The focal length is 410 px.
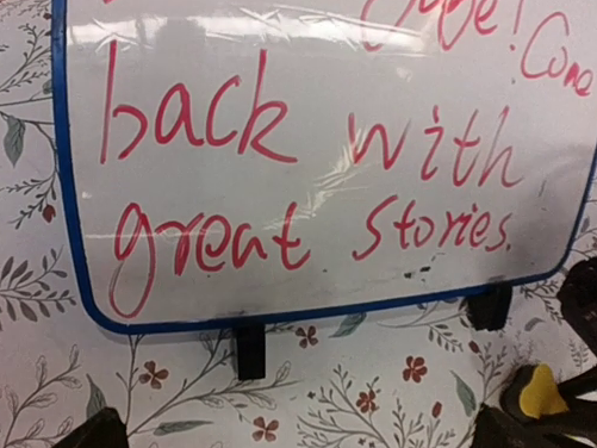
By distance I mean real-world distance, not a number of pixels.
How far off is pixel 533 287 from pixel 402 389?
139 millimetres

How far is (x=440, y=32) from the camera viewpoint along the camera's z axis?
154 millimetres

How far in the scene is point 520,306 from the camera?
0.849 feet

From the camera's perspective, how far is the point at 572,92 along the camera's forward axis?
0.616ft

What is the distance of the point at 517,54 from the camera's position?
16.8 cm

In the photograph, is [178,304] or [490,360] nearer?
[178,304]

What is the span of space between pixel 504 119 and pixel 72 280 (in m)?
0.237

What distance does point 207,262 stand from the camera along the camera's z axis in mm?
169

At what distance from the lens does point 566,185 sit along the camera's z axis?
0.215 m

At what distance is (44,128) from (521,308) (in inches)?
13.60

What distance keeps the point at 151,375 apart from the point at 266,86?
0.145m

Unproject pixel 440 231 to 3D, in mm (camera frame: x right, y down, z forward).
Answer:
(72, 4, 198)

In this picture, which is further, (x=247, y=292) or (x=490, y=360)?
(x=490, y=360)

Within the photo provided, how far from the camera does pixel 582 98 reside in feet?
0.629

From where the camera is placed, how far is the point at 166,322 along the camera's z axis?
175 mm

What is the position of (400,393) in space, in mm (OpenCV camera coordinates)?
(58, 96, 213)

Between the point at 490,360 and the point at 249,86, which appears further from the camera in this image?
the point at 490,360

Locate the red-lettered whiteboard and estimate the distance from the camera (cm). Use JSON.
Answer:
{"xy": [325, 128], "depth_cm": 15.9}
